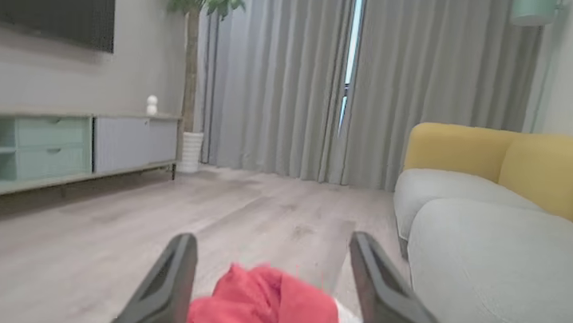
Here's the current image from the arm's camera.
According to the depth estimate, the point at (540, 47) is 10.9 ft from the camera.
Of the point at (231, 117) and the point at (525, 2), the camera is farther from the point at (231, 117).
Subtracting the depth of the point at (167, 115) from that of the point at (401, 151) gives 2.8 ft.
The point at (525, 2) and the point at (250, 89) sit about 7.5 ft from each other.
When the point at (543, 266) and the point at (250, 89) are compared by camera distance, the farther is the point at (250, 89).
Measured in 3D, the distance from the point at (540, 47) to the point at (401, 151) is 4.4 ft.
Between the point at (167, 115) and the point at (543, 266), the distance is 8.1 ft.
